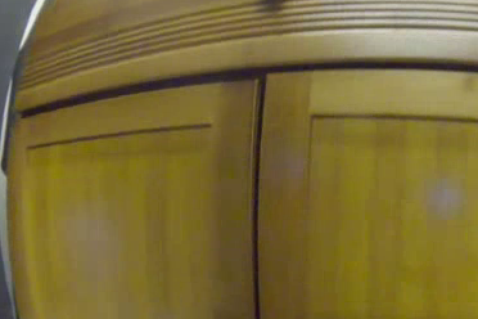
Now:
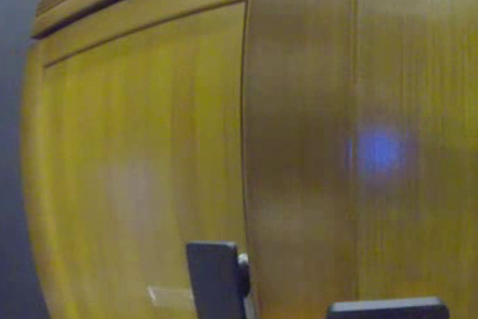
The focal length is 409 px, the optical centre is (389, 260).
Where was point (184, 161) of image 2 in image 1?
[158, 261]
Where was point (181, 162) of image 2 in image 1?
[156, 261]
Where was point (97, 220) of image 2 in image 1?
[81, 297]
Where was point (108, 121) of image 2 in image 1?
[90, 214]
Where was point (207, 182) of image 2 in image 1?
[177, 280]
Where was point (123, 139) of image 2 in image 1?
[105, 233]
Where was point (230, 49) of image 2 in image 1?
[195, 170]
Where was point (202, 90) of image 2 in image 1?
[172, 203]
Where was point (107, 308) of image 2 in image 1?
out of view
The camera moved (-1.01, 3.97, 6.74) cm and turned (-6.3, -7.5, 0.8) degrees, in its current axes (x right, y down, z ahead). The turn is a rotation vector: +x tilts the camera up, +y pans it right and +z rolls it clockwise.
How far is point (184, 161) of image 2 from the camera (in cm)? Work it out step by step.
Match in image 1: (158, 261)
Lens distortion: too large to triangulate
Depth by eye ≈ 21.8 cm
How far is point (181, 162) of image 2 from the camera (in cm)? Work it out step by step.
Match in image 1: (156, 261)
Lens distortion: too large to triangulate
Depth by eye ≈ 21.9 cm
